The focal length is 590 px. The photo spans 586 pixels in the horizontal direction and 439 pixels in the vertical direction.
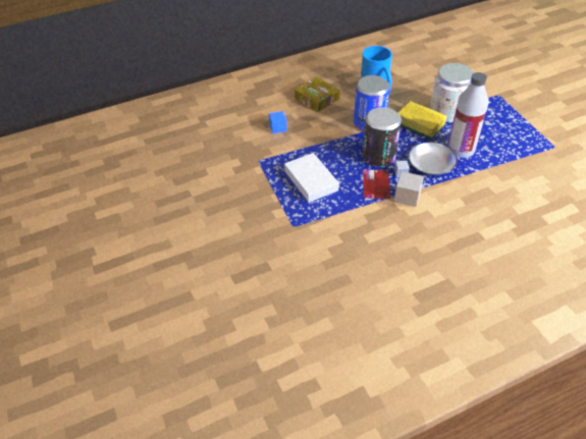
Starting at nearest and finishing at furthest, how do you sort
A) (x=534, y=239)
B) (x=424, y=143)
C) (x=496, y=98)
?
(x=534, y=239) → (x=424, y=143) → (x=496, y=98)

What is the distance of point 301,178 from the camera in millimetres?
1231

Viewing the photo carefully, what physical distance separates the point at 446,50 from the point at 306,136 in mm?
523

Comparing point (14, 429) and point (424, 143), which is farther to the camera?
point (424, 143)

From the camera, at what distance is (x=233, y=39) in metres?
1.606

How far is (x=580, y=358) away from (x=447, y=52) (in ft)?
3.502

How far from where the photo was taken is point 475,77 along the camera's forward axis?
1.180m

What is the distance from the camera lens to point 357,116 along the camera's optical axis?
4.427 feet

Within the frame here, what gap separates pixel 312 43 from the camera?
173.3 centimetres

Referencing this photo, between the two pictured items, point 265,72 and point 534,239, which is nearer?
point 534,239

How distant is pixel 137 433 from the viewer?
2.930 ft

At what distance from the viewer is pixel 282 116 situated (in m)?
1.355

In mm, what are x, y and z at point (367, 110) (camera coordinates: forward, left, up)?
(1317, -166, 244)

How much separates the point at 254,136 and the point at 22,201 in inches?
20.47

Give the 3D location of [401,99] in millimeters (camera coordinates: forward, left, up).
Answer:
(1450, -265, 295)

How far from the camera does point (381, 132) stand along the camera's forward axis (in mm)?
1212

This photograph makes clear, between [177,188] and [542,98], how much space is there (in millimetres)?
904

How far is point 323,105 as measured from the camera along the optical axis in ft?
4.655

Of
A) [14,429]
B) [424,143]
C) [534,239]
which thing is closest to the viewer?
[14,429]

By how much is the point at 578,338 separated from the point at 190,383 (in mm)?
646

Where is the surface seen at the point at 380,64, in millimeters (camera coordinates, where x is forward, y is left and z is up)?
(1382, -205, 363)

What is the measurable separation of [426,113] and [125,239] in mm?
726
